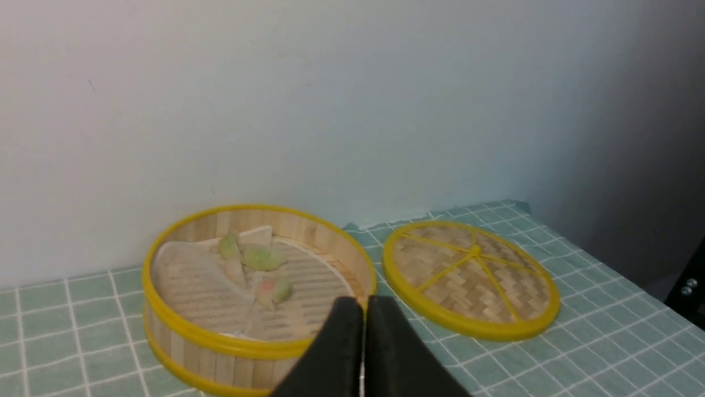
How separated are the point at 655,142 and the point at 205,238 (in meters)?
1.125

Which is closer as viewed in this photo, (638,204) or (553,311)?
(553,311)

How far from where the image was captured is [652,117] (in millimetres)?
1178

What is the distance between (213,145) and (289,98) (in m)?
0.110

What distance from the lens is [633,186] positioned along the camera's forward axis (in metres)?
1.323

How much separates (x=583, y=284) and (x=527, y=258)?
9.7 cm

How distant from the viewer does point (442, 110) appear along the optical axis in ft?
2.622

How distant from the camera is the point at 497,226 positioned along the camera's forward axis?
0.919 metres

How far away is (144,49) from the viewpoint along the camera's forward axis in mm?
521

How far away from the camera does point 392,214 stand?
2.853ft

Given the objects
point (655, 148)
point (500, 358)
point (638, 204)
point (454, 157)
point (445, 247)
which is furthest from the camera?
point (638, 204)

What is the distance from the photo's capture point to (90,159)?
0.551 meters

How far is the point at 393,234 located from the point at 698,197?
1.348m

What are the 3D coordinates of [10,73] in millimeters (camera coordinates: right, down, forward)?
(-312, -114, 468)

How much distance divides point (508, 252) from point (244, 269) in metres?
0.414

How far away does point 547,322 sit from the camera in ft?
2.227

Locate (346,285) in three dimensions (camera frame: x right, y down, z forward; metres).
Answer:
(-0.008, 0.110, 0.646)

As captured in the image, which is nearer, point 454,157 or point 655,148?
point 454,157

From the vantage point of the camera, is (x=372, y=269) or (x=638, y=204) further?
(x=638, y=204)

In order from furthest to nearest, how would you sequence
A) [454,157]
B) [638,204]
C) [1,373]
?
[638,204]
[454,157]
[1,373]

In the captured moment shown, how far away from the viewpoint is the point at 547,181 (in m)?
1.085

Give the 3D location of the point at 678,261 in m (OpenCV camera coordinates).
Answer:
(1.197, 0.231, 1.862)

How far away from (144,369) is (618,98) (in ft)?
3.305
